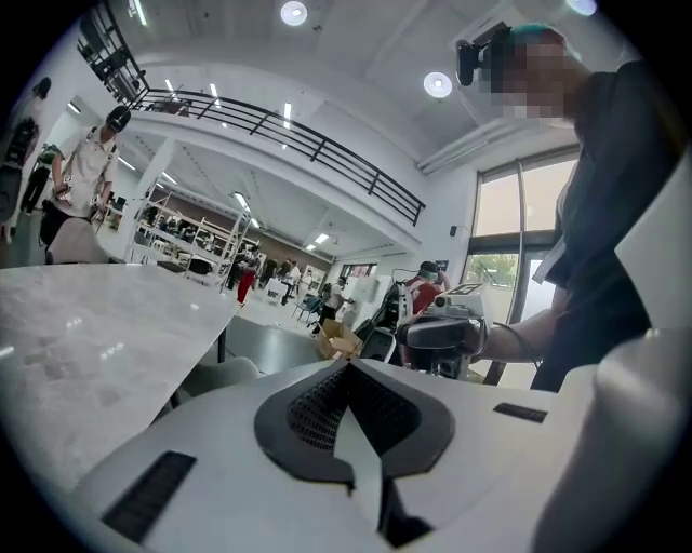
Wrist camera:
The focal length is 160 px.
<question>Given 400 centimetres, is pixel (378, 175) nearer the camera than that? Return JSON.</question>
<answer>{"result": true}</answer>
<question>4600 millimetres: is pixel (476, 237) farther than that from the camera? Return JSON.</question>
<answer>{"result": false}</answer>
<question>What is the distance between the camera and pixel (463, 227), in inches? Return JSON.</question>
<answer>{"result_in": 95.7}</answer>
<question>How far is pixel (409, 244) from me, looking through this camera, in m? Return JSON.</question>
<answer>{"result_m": 3.225}</answer>
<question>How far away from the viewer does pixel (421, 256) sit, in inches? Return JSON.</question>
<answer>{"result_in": 124.0}</answer>
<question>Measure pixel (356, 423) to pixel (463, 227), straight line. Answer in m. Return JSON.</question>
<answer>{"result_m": 3.198}</answer>
